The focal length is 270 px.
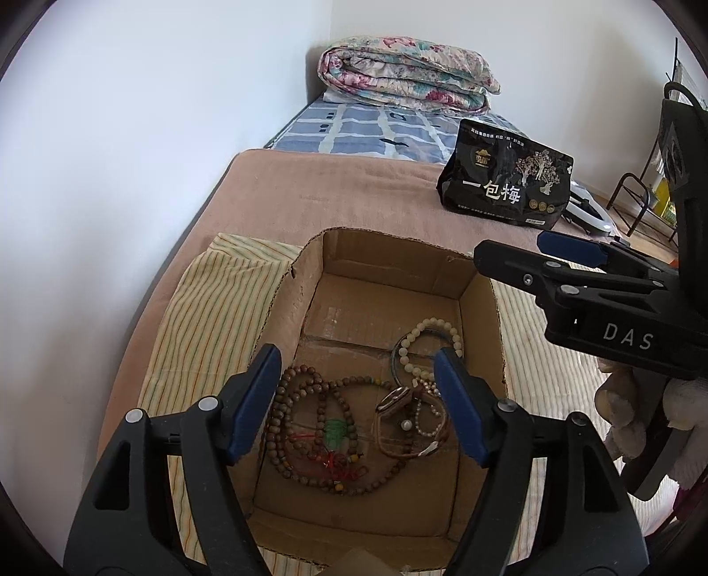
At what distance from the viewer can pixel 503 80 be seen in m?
1.093

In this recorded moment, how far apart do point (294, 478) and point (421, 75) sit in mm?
1198

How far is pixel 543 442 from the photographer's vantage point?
2.27 inches

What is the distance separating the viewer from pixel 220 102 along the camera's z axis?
0.360 m

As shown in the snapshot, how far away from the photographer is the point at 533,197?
37.5 cm

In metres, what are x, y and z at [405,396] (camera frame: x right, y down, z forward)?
(0.040, 0.094, 0.202)

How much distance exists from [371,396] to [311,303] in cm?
10.6

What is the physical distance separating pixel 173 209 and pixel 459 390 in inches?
15.63

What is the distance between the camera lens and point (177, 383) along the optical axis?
200 millimetres

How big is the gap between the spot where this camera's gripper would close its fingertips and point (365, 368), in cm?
10.7

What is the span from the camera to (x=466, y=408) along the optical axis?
7.9 centimetres

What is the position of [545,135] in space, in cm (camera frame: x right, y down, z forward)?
(125.6, -94.9, 128.7)

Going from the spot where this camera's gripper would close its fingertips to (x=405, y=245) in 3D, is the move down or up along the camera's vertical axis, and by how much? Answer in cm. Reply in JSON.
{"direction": "up", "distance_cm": 6.7}

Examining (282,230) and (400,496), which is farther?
(282,230)

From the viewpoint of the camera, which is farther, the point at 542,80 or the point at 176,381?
the point at 542,80

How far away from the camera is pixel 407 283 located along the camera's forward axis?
28.4cm

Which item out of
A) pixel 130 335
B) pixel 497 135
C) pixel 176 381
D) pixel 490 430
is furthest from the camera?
pixel 497 135

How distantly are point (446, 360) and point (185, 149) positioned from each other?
1.368ft

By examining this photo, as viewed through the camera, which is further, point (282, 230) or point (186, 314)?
point (282, 230)

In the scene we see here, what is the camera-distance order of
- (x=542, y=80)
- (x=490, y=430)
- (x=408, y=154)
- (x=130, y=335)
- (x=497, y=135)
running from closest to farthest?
(x=490, y=430), (x=130, y=335), (x=497, y=135), (x=408, y=154), (x=542, y=80)

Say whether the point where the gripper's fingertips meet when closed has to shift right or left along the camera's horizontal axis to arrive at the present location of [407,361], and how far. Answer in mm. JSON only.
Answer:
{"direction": "right", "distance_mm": 46}

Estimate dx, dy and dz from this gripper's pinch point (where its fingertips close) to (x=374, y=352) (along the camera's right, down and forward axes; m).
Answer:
(0.018, 0.030, 0.107)

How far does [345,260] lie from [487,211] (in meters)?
0.274

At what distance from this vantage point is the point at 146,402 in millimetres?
180

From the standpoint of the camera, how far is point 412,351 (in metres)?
0.239

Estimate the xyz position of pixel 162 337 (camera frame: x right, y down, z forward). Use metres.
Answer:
(-0.198, 0.060, 0.225)

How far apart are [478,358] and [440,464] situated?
0.317ft
